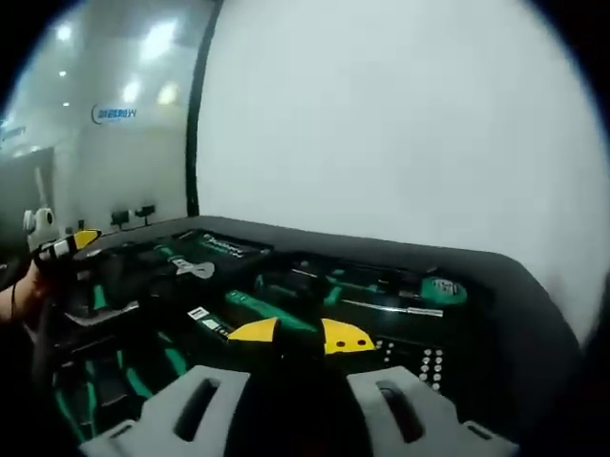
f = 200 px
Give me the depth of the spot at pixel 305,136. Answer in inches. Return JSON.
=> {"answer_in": 21.6}
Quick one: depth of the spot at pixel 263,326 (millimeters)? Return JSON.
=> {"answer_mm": 93}
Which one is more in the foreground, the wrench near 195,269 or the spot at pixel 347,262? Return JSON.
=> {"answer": "wrench near 195,269"}
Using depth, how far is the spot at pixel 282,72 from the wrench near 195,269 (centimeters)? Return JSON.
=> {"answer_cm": 66.0}
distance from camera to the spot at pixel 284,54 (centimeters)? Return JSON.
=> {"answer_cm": 50.8}
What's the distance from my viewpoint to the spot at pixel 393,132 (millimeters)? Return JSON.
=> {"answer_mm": 415}
